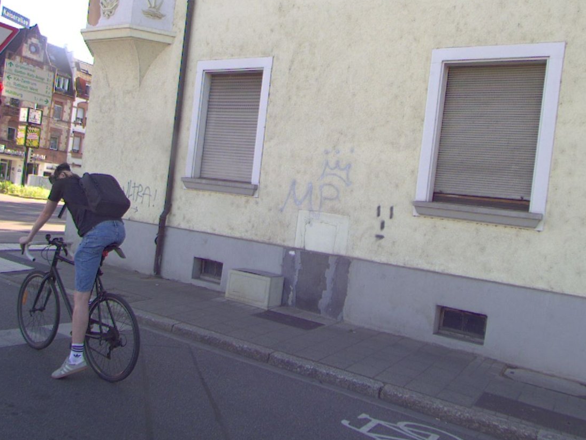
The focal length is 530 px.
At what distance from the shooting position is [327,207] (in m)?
7.52

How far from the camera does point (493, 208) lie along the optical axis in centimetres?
654

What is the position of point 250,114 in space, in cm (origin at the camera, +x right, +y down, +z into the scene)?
(-68, -163, 848)

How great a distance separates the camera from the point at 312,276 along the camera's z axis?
24.6ft

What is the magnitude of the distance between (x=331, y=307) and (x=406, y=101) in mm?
2866

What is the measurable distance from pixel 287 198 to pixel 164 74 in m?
3.36

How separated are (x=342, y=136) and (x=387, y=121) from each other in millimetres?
682

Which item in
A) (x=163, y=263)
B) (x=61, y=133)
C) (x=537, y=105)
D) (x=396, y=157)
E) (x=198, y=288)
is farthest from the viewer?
(x=61, y=133)

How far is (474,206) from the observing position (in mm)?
6671

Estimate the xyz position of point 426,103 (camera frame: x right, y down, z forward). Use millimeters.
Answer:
(1730, -1443, 6821)

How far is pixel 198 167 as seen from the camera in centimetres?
889

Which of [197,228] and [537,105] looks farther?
[197,228]

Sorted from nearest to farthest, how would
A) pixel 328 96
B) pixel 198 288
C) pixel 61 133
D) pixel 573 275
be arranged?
1. pixel 573 275
2. pixel 328 96
3. pixel 198 288
4. pixel 61 133

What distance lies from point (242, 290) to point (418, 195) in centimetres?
278

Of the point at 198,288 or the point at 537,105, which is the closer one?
the point at 537,105

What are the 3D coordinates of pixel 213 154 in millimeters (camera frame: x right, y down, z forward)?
(-1331, -1064, 8846)

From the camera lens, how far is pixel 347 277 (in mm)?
7253

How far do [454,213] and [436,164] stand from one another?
0.74 meters

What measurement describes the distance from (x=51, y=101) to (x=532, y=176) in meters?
9.32

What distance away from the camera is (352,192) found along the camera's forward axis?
735 centimetres

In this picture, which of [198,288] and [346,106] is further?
[198,288]

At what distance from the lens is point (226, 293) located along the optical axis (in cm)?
783

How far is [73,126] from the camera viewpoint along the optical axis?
218 ft
